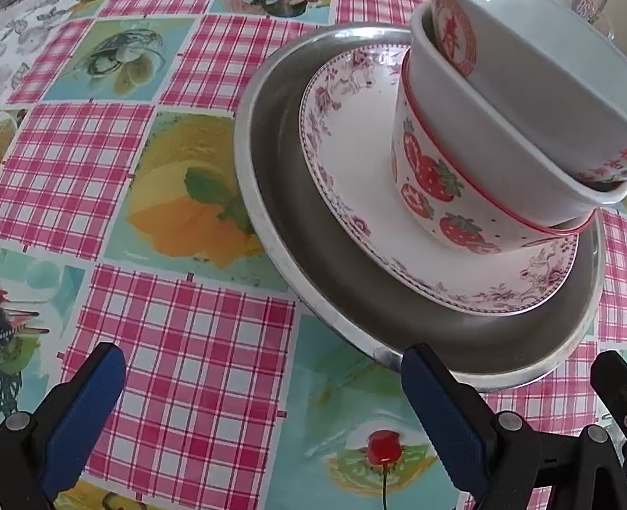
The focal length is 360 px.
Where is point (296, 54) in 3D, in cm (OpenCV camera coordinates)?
(-0.6, -11.7, 18.5)

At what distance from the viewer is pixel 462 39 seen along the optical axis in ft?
0.284

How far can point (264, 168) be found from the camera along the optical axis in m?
0.153

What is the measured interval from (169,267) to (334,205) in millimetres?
106

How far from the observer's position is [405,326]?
0.487 ft

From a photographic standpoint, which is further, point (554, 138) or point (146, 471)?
point (146, 471)

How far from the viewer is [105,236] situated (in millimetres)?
195

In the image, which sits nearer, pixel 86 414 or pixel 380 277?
pixel 86 414

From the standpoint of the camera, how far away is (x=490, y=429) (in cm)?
7.0

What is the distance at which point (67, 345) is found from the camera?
16.8 centimetres

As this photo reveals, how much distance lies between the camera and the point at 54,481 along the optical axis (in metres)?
0.049

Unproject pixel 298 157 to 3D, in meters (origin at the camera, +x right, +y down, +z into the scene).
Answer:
(-0.007, -0.045, 0.161)

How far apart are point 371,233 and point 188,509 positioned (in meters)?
0.173

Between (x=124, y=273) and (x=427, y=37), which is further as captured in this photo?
(x=124, y=273)

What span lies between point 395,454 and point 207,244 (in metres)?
0.163

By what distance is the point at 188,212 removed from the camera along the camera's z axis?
0.207 m

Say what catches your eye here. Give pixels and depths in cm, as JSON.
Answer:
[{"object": "checked pink-and-picture tabletop", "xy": [174, 314], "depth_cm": 18.6}, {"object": "round grey metal tray", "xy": [263, 174], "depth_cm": 15.1}]

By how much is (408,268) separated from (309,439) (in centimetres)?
10.1
